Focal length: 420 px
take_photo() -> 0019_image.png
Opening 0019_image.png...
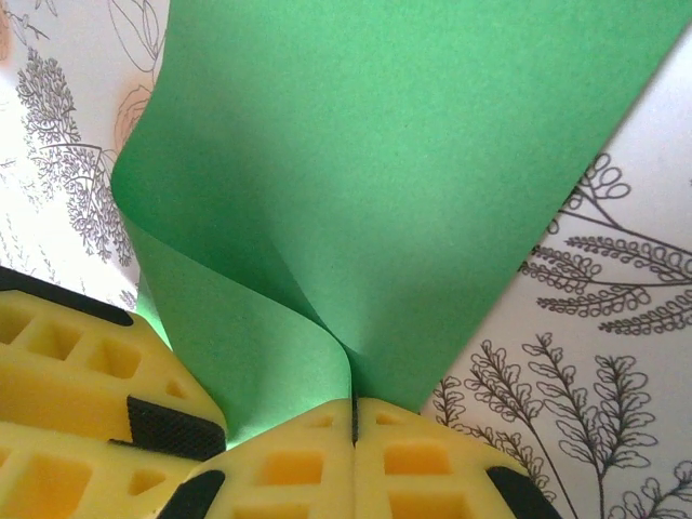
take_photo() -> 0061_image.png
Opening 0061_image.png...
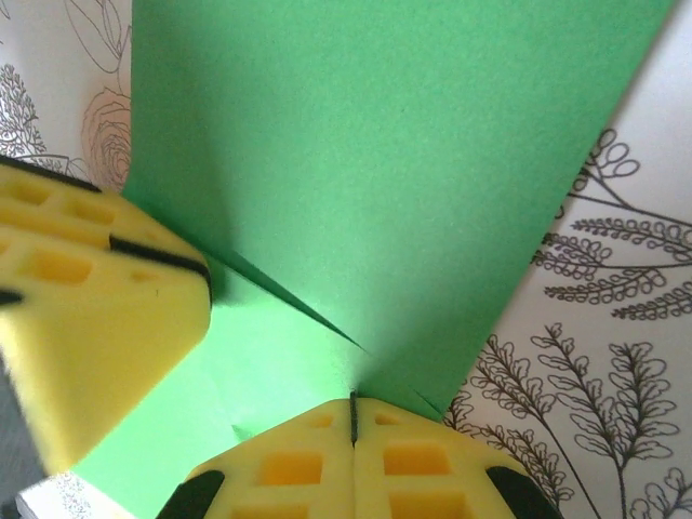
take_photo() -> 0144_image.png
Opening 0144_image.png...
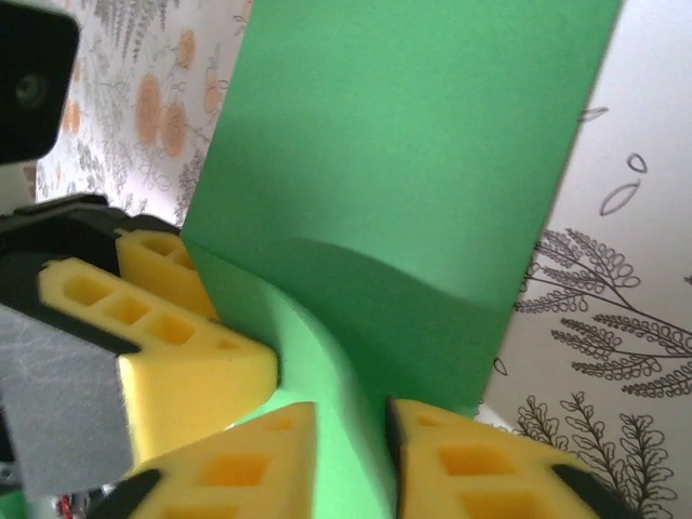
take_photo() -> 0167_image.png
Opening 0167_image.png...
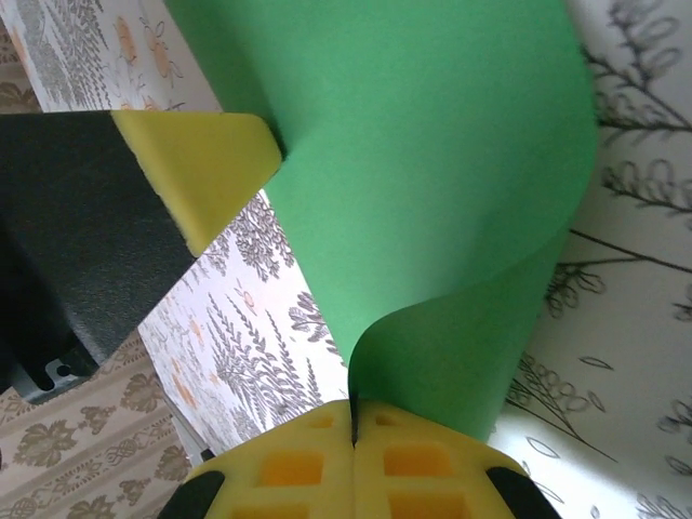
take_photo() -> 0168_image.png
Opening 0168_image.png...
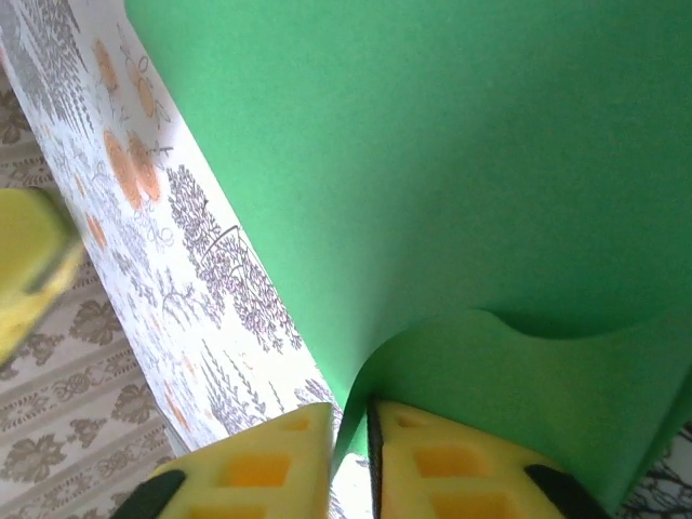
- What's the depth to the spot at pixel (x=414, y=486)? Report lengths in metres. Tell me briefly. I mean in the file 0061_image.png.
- 0.059m from the camera.
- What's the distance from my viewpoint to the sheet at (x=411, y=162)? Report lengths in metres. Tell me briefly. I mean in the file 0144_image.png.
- Approximately 0.111m.
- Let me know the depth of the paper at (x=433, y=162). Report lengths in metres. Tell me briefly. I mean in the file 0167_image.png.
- Maybe 0.080m.
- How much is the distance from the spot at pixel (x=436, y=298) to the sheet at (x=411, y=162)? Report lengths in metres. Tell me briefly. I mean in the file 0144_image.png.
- Around 0.036m.
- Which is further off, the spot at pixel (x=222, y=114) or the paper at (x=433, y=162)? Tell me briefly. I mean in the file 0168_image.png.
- The spot at pixel (x=222, y=114), by depth.
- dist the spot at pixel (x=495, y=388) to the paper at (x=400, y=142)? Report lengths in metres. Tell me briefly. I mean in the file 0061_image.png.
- About 0.046m apart.
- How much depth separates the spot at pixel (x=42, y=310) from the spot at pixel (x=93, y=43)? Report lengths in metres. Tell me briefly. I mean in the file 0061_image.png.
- Depth difference is 0.043m.
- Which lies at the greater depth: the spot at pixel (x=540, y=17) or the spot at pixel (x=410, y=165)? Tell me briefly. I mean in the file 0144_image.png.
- The spot at pixel (x=410, y=165).
